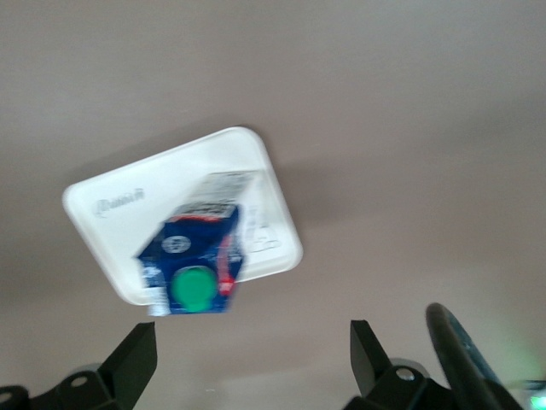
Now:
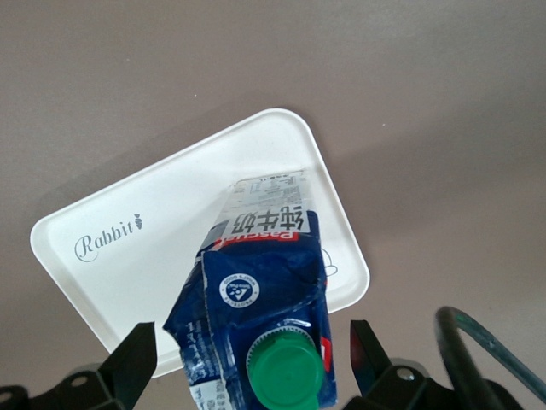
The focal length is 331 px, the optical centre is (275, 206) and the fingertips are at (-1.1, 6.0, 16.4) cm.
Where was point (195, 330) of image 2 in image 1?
[153, 260]
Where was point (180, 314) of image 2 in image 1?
[146, 252]
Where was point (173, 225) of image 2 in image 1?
[164, 198]
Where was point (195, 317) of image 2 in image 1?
[155, 253]
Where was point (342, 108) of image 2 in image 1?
[288, 130]
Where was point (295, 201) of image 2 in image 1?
[235, 195]
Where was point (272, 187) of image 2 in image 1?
[227, 182]
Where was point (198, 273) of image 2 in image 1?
[160, 232]
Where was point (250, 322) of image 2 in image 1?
[178, 260]
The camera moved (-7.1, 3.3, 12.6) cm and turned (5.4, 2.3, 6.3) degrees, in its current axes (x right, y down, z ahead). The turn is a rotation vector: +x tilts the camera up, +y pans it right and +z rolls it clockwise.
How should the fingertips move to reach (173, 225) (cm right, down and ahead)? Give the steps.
Same point in image 1: (164, 198)
Lens distortion: small
Without the rotation = (164, 198) rotated by (-5.4, -2.3, -6.3) degrees = (150, 243)
Disparity in x = 150 - 173 = -23 px
Pixels from centre = 150 - 275 = -125 px
Depth = (focal length * move right - pixels from centre * move ahead) / disparity = (331 * (-7.1) - (-125) * 12.6) / (-23) = (-2350.1 - (-1575)) / (-23) = -775.1 / (-23) = 33.7 cm
Right of the camera = (x - centre x) * depth / focal length = (173 - 275) * 33.7 / 331 = -10.4 cm
Down from the camera = (y - centre y) * depth / focal length = (225 - 206) * 33.7 / 331 = 1.9 cm
Offset = (right, down, depth) - fingertips = (-10.4, 1.9, 33.7) - (-1.1, 6.0, 16.4) = (-9.3, -4.1, 17.3) cm
Between the fingers? no
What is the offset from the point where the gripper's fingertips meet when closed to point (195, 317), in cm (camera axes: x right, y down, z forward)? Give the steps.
Same point in image 1: (155, 253)
Lens distortion: small
Without the rotation = (155, 253) rotated by (-5.4, -2.3, -6.3) degrees = (145, 301)
Disparity in x = 145 - 195 = -50 px
Pixels from centre = 145 - 275 = -130 px
Depth = (focal length * move right - pixels from centre * move ahead) / disparity = (331 * (-7.1) - (-130) * 12.6) / (-50) = (-2350.1 - (-1638)) / (-50) = -712.1 / (-50) = 14.2 cm
Right of the camera = (x - centre x) * depth / focal length = (195 - 275) * 14.2 / 331 = -3.4 cm
Down from the camera = (y - centre y) * depth / focal length = (317 - 206) * 14.2 / 331 = 4.8 cm
Offset = (right, down, depth) - fingertips = (-3.4, 4.8, 14.2) - (-1.1, 6.0, 16.4) = (-2.3, -1.2, -2.2) cm
Between the fingers? maybe
